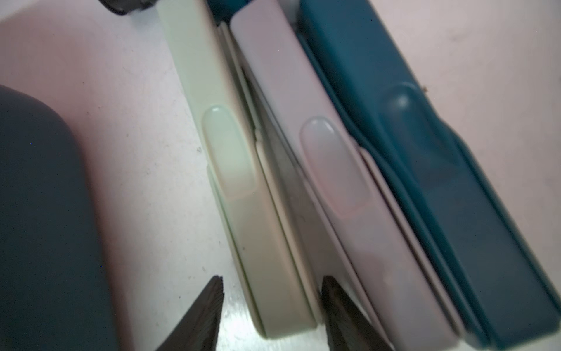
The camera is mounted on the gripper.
In this photo, of the cream-green pliers at x=231, y=152 and point x=392, y=29, the more distant one is point x=392, y=29.
Measured from the camera, point x=243, y=323 is 4.3in away.
The distance from the cream-green pliers at x=231, y=152 to point x=214, y=84 is 1.0in.
Point x=339, y=13 sits 2.8in from the camera.
The segment joining point x=243, y=323 and point x=446, y=111 has a length of 5.7in.
The front-to-back separation from point x=396, y=76 back to point x=470, y=49 is 1.0in.
